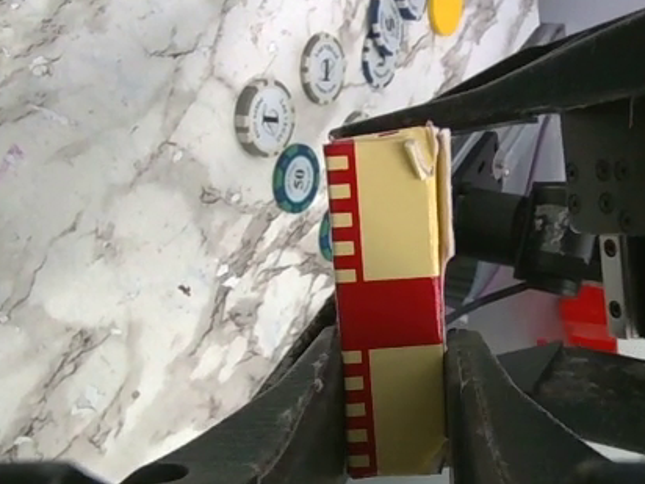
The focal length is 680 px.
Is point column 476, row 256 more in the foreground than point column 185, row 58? No.
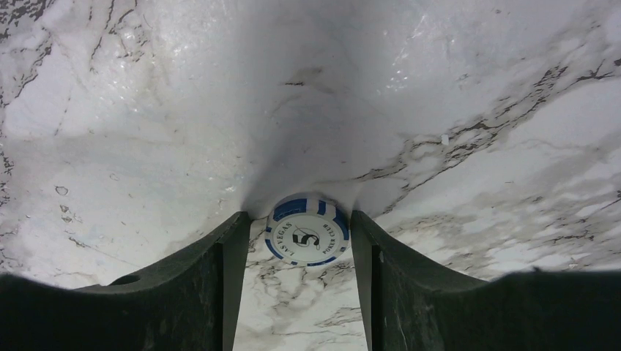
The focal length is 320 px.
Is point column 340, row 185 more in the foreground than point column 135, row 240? Yes.
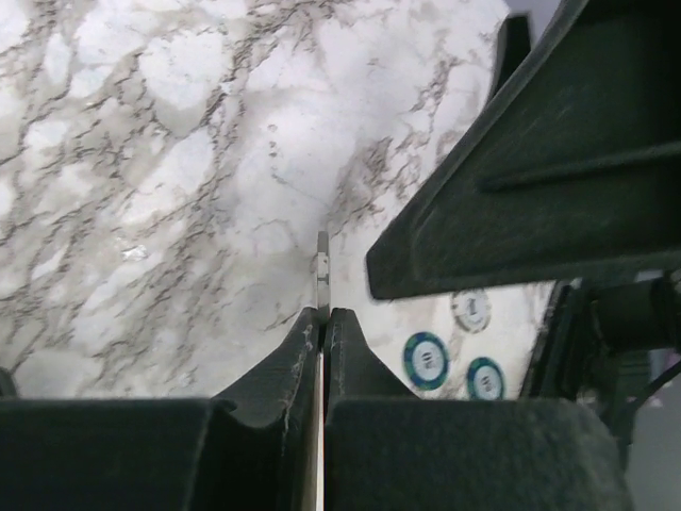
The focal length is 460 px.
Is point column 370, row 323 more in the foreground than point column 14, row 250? No.
